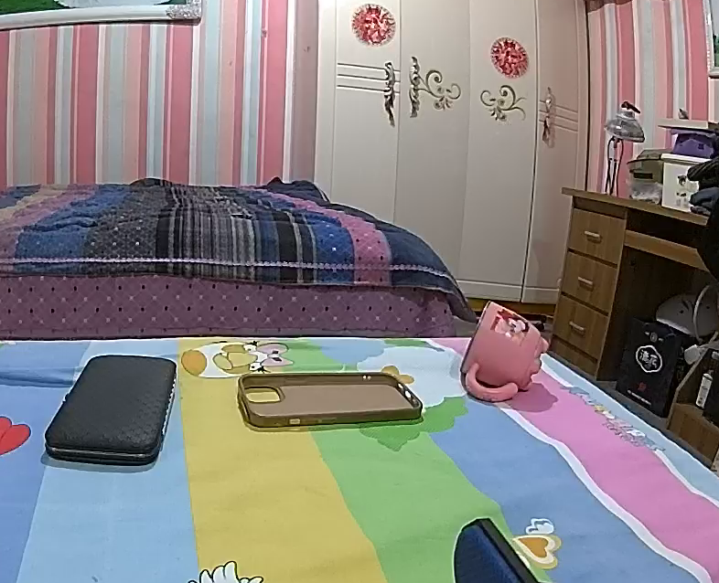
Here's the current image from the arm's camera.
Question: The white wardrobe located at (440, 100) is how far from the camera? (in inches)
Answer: 107.3 in or so.

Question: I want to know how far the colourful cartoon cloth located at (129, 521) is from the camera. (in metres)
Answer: It's about 0.281 m away.

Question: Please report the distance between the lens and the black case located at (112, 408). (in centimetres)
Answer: Somewhere near 38.0 cm.

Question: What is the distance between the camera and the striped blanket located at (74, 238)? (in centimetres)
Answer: Roughly 114.7 cm.

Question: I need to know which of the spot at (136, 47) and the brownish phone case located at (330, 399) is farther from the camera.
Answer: The spot at (136, 47), it's more distant.

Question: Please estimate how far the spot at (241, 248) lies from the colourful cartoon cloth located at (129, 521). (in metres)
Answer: Roughly 0.973 m in a straight line.

